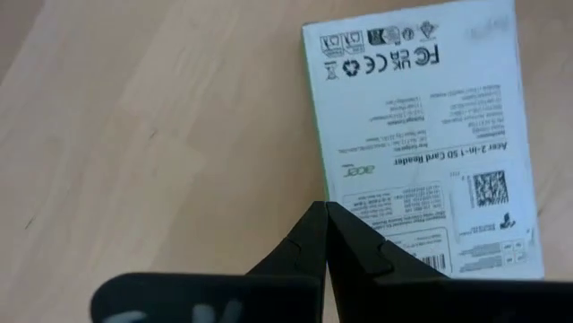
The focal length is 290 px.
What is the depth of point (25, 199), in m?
0.121
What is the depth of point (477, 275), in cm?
11.1
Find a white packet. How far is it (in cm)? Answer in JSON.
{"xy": [421, 135], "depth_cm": 10.8}
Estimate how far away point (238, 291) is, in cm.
3.5
